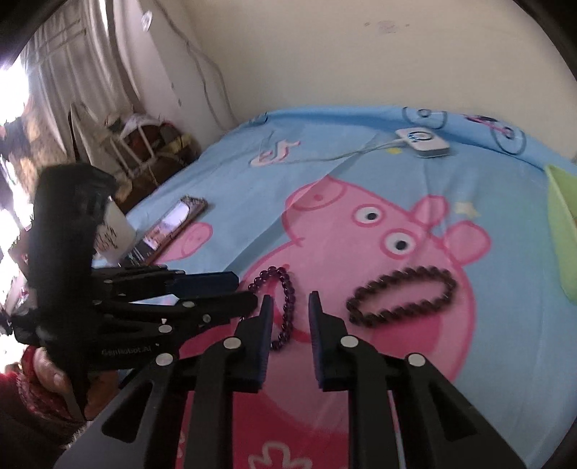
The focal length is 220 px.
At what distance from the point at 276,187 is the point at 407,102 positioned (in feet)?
1.00

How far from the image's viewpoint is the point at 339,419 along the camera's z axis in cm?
9.4

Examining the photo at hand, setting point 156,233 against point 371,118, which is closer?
point 156,233

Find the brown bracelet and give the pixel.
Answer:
[425, 270]

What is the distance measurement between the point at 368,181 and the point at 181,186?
14.32 inches

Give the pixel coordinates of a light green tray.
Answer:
(559, 231)

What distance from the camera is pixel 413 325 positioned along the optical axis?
119 millimetres

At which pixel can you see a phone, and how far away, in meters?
(173, 219), 0.299 meters

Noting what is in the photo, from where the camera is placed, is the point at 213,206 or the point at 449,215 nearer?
the point at 449,215

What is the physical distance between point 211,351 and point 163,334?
3.3 cm

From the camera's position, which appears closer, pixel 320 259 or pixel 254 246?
pixel 320 259

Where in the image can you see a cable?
(384, 146)

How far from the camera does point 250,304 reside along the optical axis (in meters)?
0.15

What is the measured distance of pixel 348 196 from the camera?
0.748 ft

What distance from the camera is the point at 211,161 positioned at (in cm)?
45.7

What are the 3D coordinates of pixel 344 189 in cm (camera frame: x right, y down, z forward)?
(6.1, -6.5, 23.9)

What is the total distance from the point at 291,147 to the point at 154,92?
0.65 m

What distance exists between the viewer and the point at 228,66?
1.580ft

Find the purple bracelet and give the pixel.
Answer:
(288, 303)

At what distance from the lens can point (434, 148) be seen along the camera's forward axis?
0.779ft

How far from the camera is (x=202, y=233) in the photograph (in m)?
0.26

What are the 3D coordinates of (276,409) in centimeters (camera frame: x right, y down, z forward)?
(-0.8, 9.8, 10.8)
